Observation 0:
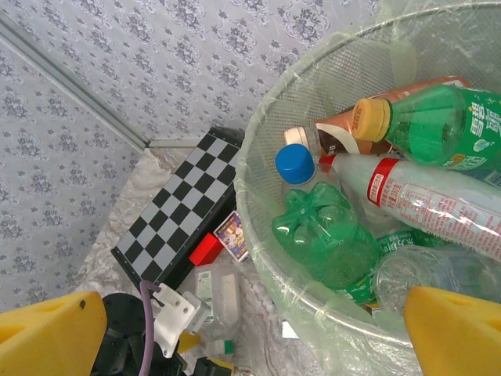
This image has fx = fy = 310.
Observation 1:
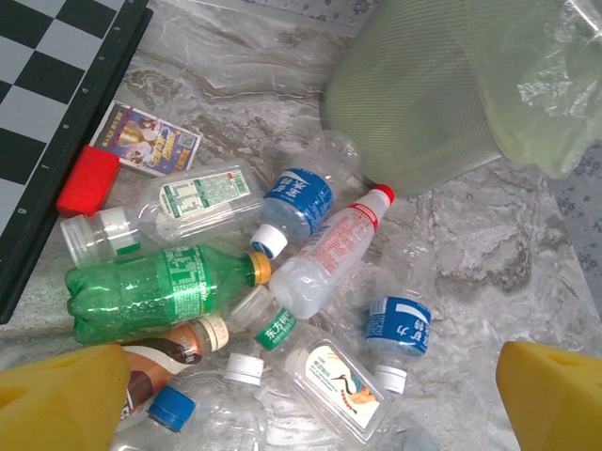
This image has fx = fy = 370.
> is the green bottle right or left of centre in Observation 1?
Left
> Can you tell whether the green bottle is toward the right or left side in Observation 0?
Right
